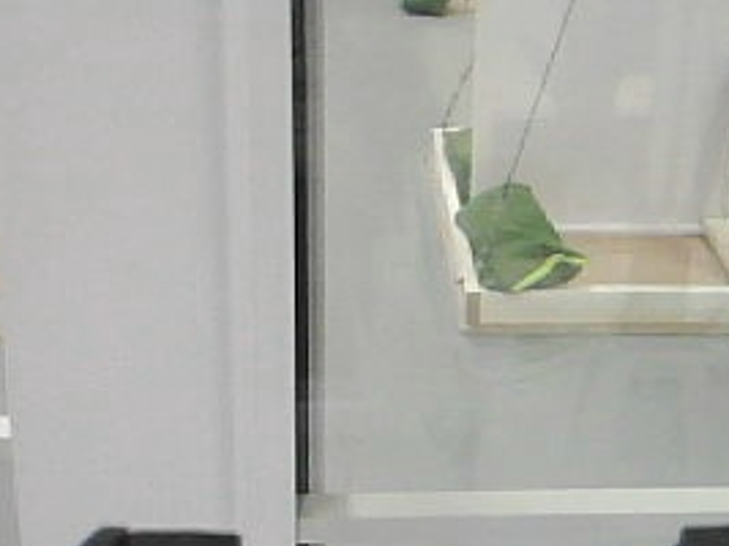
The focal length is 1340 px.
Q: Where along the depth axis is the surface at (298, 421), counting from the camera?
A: 409 millimeters.
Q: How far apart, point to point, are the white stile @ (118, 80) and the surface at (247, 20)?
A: 36 millimeters.
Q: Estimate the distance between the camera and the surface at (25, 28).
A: 344 millimeters.
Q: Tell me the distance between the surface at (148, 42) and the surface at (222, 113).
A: 25 millimeters.
